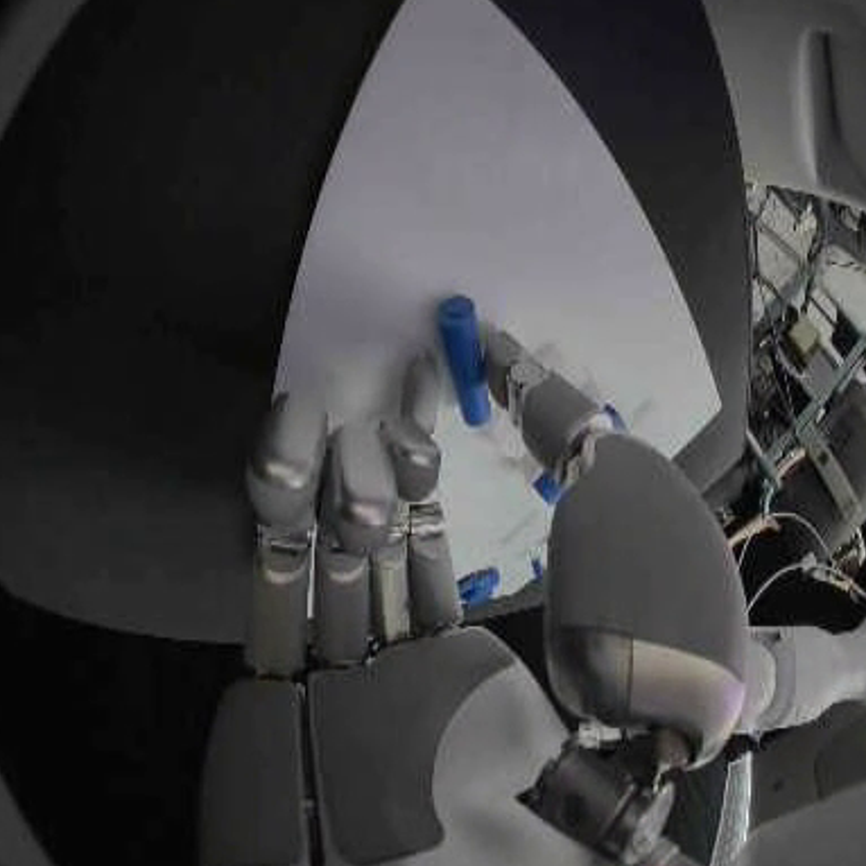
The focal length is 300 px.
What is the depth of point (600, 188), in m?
0.093
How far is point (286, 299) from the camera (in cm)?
9.5
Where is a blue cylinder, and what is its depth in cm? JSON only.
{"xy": [462, 356], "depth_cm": 11.5}
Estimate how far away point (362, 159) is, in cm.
7.0
